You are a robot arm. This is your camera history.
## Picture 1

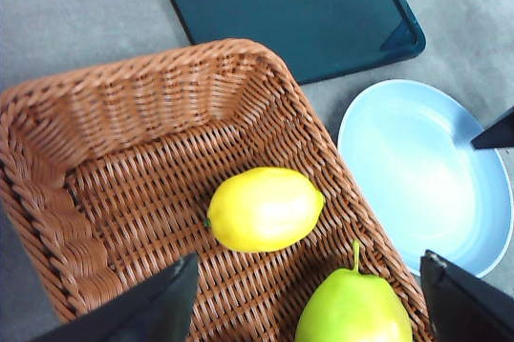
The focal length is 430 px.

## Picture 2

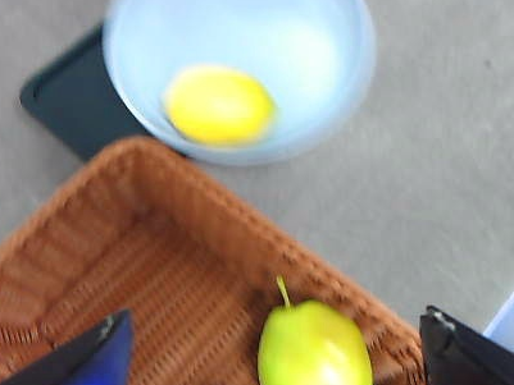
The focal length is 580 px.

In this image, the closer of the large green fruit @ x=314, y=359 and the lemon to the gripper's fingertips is the large green fruit.
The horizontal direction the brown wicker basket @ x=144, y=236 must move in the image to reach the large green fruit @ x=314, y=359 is right.
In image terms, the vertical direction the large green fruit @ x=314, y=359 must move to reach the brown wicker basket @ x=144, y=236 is up.
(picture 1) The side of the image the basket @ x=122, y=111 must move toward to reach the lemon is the right.
